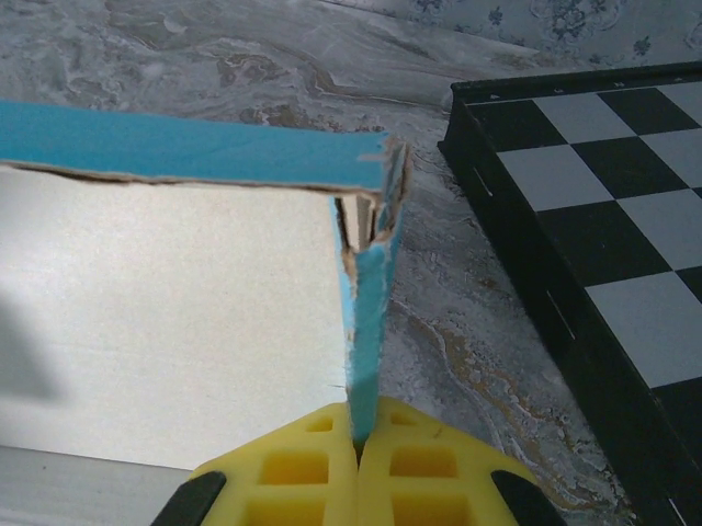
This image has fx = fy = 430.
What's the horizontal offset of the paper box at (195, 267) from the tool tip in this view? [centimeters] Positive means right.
-3.1

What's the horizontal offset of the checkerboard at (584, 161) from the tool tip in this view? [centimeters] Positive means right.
+11.0

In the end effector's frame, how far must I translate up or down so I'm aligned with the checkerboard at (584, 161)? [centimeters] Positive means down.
-2.9

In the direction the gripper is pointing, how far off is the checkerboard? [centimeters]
13.4

